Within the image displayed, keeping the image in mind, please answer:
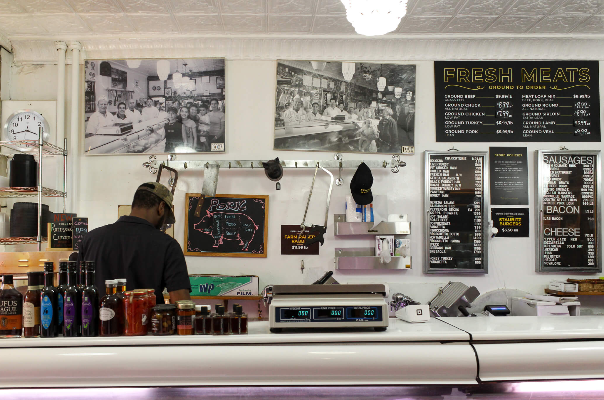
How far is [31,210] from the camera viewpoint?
11.4 ft

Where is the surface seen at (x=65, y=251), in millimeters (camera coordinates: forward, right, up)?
(3266, -1797, -389)

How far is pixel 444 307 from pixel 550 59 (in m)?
2.56

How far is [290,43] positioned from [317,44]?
247mm

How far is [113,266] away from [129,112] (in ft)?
7.16

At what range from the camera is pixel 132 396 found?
1.45 m

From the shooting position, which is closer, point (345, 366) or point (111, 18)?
point (345, 366)

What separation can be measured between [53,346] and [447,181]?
339 centimetres

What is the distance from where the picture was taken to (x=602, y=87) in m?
4.07

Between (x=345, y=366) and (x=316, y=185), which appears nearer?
(x=345, y=366)

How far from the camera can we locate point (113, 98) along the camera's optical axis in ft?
13.2

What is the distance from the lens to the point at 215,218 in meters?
3.96

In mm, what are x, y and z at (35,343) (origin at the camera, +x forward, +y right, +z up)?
(1467, -906, -489)

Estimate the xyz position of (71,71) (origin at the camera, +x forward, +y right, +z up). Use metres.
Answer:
(4.05, -2.17, 1.21)

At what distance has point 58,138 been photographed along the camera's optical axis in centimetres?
391

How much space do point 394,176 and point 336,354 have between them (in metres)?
2.80

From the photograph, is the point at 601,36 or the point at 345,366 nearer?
the point at 345,366

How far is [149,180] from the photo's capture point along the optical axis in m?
3.98

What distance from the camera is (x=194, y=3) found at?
3401 millimetres

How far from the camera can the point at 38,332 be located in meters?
1.56

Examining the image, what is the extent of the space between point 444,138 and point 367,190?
936 mm
